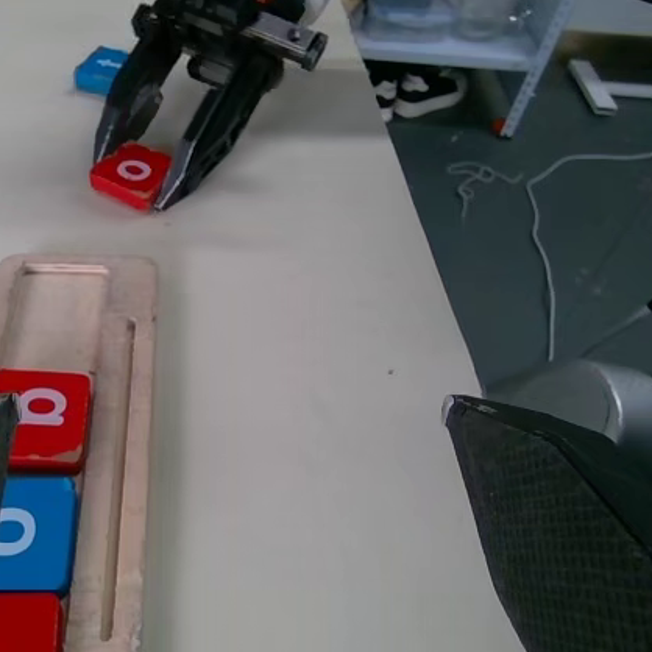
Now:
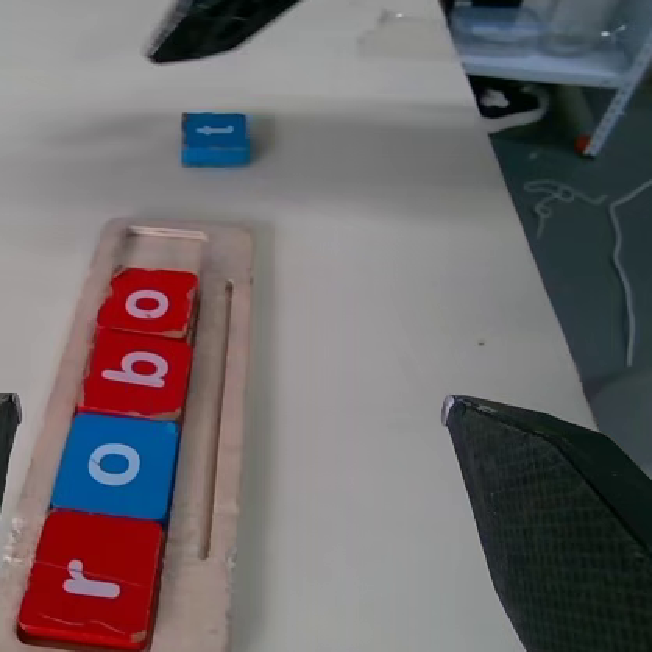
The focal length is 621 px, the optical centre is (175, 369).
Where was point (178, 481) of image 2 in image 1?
[79, 552]
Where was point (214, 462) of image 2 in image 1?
[117, 527]
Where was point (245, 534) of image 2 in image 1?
[153, 603]
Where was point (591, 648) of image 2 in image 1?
on the gripper
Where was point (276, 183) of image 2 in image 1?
[181, 207]
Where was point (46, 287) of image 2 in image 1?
out of view
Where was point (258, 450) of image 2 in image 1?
[165, 507]
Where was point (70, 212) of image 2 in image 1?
out of view
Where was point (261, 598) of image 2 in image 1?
out of view
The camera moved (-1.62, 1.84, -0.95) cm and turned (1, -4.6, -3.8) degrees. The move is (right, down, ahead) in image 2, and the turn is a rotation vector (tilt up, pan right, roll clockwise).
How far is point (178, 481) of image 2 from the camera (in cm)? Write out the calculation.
Match in image 1: (79, 552)
Lens distortion: small
Without the rotation = (79, 552) rotated by (-1, 4.6, 3.8) degrees = (117, 557)
Parallax in y = 557 - 481 = 76 px
Pixels from centre = 557 - 369 = 188 px
Depth = (focal length · move down - pixels from centre · move ahead) / parallax = (621 · 1.84 - 188 · (-0.95)) / 76 = (1142.64 - (-178.6)) / 76 = 1321.24 / 76 = 17.4 cm
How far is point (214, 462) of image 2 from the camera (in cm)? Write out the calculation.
Match in image 1: (117, 527)
Lens distortion: small
Without the rotation = (117, 527) rotated by (-1, 4.6, 3.8) degrees = (156, 535)
Parallax in y = 535 - 462 = 73 px
Pixels from centre = 535 - 369 = 166 px
Depth = (focal length · move down - pixels from centre · move ahead) / parallax = (621 · 1.84 - 166 · (-0.95)) / 73 = (1142.64 - (-157.7)) / 73 = 1300.34 / 73 = 17.8 cm
